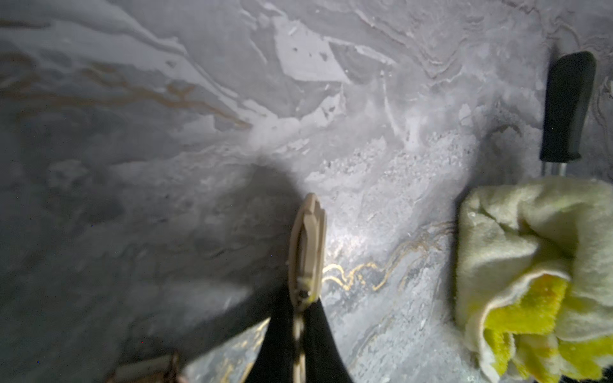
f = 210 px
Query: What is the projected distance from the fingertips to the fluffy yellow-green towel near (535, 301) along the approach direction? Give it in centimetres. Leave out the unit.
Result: 2.1
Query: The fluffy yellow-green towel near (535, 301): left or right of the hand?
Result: right
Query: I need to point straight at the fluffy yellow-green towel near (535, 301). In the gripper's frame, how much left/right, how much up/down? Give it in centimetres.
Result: right 13.9, down 3.0
